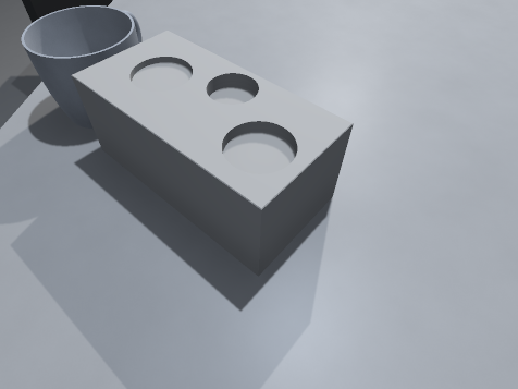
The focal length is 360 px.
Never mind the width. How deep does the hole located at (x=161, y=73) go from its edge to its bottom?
0.5 cm.
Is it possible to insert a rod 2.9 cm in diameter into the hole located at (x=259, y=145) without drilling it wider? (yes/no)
Yes.
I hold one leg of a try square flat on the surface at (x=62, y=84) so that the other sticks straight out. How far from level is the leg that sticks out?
3°.
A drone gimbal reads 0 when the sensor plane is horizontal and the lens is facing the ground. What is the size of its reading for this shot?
39°.
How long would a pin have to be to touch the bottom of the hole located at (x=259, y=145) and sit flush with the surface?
0.8 cm.
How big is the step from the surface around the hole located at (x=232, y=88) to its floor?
1.1 cm.
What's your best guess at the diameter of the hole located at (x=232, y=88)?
3.6 cm.
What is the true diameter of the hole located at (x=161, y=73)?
4.4 cm.
